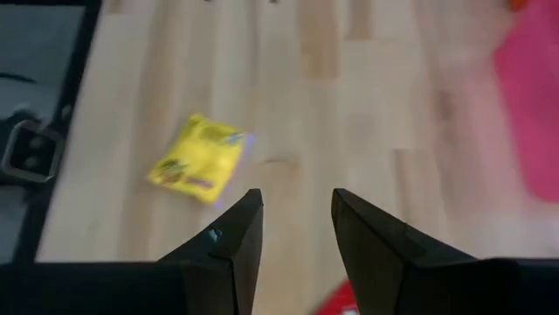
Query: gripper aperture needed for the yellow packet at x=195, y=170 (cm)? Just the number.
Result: 5.9
